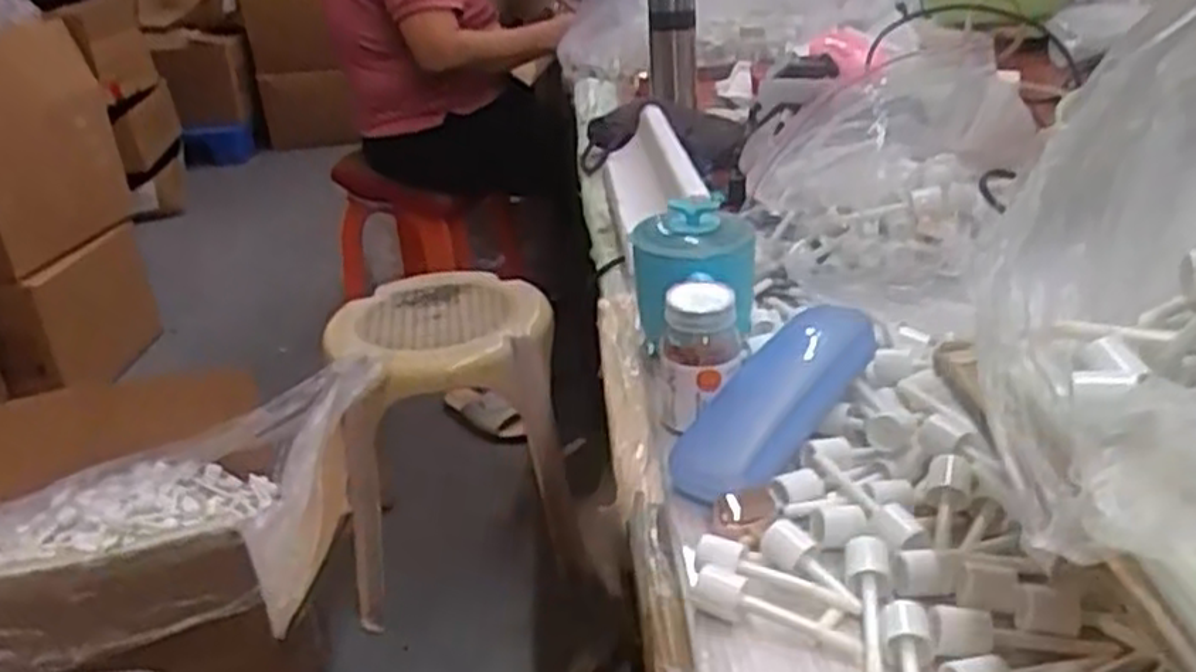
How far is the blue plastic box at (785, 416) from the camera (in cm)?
54.7
